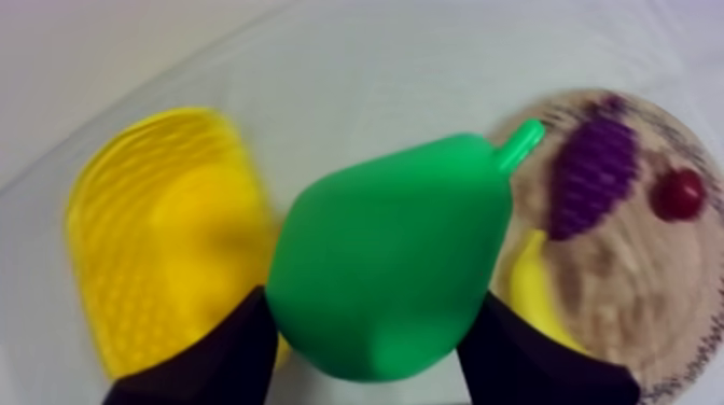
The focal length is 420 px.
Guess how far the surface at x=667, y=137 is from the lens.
13.4in

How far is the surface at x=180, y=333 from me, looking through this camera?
14.9in

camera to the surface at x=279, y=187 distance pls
16.0in

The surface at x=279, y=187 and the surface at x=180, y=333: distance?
7.1in

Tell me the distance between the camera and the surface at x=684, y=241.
12.9in

